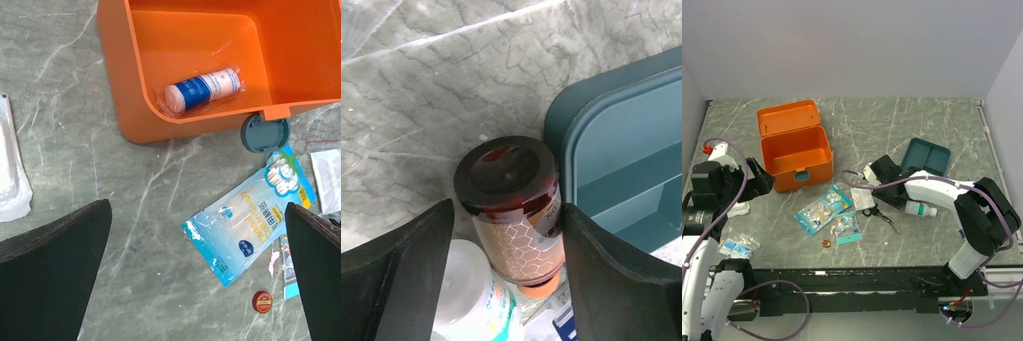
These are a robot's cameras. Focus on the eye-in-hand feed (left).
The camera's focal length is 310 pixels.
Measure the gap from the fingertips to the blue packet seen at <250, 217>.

about 22.8 centimeters

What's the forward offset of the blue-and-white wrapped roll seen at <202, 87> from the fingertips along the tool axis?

about 19.5 centimeters

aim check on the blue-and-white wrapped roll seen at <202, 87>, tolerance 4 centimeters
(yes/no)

no

